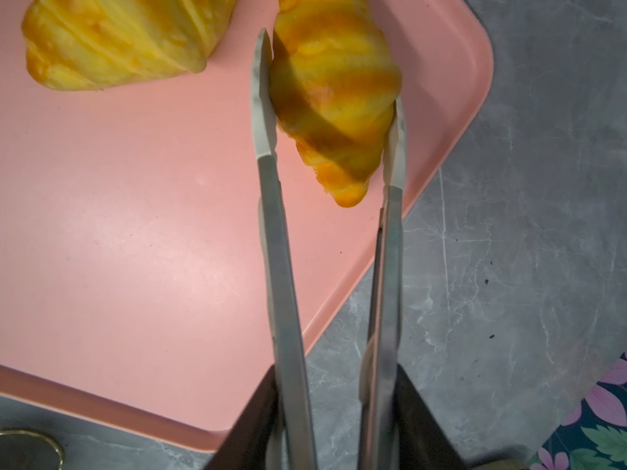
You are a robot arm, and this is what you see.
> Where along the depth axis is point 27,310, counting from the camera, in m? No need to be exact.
0.20
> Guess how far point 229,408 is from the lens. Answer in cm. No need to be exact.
25
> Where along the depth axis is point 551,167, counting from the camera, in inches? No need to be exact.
9
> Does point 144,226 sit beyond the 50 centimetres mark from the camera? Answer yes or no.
No.
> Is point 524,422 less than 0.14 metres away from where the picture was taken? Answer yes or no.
No.
